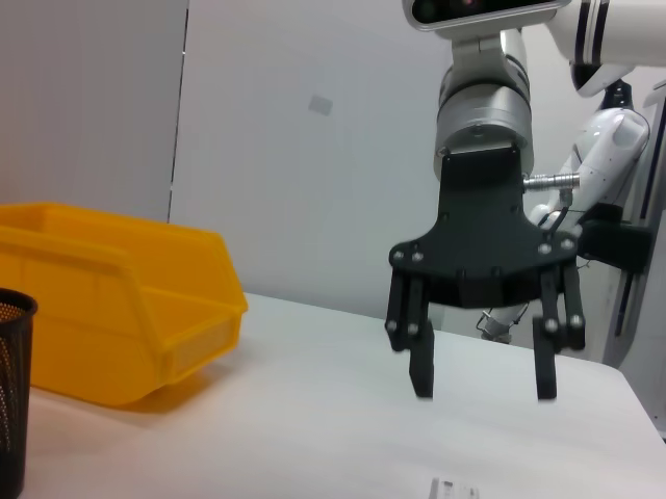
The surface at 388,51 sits 32 inches from the camera.
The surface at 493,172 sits 14 inches from the camera.
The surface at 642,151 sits 73 inches from the camera.
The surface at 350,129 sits 33 inches from the camera.
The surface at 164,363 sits 17 inches from the camera.
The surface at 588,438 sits 21 inches from the camera.
